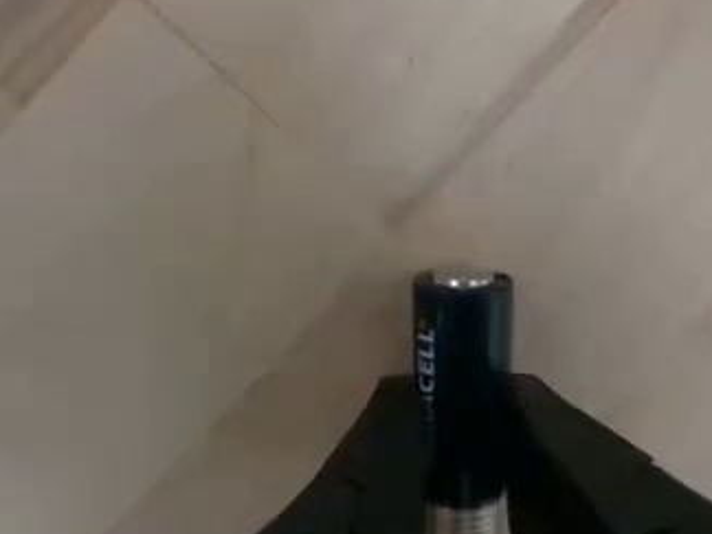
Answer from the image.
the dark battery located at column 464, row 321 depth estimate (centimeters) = 8.9
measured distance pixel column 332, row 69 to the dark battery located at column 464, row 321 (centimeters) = 3.5
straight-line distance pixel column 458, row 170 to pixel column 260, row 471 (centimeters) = 4.8
